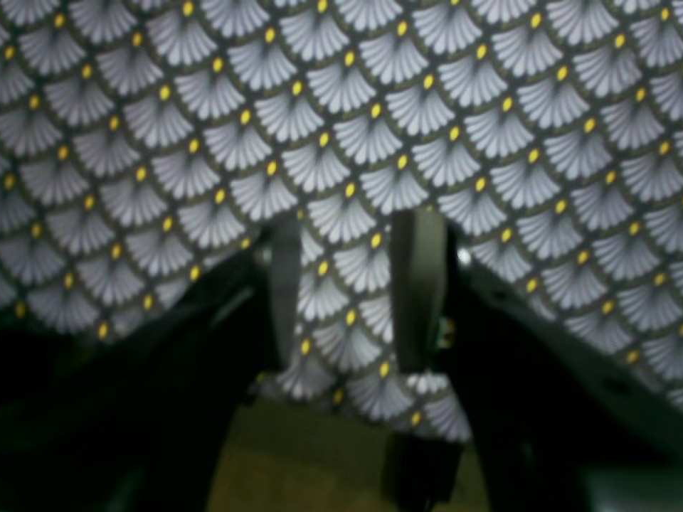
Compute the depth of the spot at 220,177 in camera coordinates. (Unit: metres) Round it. 0.19 m, roughly.
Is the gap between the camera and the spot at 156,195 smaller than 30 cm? yes
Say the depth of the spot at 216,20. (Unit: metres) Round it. 0.18 m.
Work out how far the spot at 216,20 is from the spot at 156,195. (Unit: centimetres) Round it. Looks like 9 cm.
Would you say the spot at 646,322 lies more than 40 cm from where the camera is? no
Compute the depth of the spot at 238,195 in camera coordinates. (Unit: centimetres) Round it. The camera is 19 cm from the spot at 238,195.
